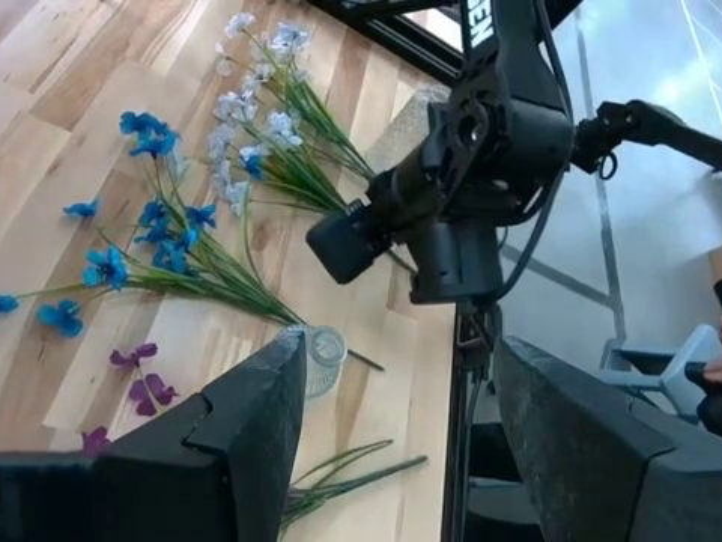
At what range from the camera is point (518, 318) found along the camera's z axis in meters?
1.880

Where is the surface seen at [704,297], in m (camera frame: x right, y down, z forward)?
(1.903, 0.146, 2.662)

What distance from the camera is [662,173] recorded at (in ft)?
10.036

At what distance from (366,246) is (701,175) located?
3799 mm

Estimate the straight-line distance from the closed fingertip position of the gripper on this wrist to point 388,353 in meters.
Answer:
0.418

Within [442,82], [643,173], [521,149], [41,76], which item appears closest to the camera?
[521,149]

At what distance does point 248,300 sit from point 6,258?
7.68 inches

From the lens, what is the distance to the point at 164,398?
0.386m

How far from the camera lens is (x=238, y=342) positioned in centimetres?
44.6

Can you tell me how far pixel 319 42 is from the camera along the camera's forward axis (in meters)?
0.673

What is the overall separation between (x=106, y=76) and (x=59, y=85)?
0.046 metres

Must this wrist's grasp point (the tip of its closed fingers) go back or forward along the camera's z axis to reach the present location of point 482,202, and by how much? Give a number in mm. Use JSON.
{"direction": "forward", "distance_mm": 216}

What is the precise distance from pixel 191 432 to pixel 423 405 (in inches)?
18.68

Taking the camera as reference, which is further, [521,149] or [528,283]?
[528,283]

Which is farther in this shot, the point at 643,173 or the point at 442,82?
the point at 643,173

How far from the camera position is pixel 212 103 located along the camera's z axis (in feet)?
1.779

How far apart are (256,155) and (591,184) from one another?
8.112 ft

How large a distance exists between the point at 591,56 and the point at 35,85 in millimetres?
3449

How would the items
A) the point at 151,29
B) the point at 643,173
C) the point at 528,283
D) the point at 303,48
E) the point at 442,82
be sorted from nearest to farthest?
the point at 151,29
the point at 303,48
the point at 442,82
the point at 528,283
the point at 643,173

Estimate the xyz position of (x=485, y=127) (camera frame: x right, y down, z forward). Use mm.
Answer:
(74, -86, 290)

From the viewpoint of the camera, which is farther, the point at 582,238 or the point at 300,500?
the point at 582,238

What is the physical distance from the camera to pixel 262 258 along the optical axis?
49.3cm

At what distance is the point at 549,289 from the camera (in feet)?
6.734

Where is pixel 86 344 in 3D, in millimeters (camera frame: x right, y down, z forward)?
(-219, 58, 386)

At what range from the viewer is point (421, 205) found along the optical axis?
363 mm

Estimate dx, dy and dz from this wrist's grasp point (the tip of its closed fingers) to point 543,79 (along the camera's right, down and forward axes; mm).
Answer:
(106, -142, 200)

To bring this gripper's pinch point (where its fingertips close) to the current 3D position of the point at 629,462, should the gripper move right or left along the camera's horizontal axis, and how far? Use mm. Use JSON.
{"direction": "right", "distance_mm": 25}
